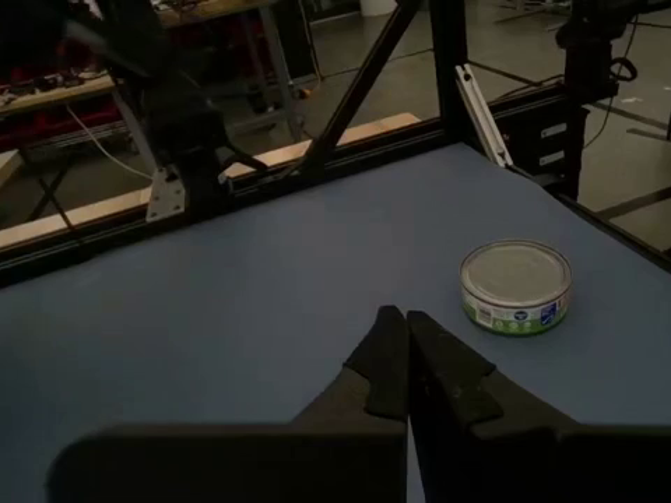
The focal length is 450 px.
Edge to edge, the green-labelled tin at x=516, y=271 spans 3 inches.
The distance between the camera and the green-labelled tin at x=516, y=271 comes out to 14 inches.
